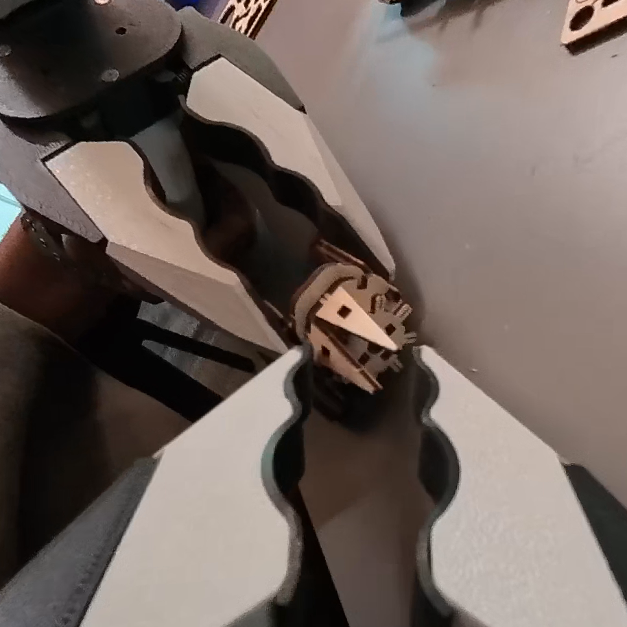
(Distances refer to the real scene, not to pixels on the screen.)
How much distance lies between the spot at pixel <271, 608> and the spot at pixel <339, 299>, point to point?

98 mm

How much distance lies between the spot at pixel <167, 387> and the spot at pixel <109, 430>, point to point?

158 mm

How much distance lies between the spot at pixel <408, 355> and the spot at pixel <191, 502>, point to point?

97 mm

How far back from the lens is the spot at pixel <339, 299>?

153 mm

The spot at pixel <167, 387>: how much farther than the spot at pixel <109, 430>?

157 mm

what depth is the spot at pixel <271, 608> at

65 mm

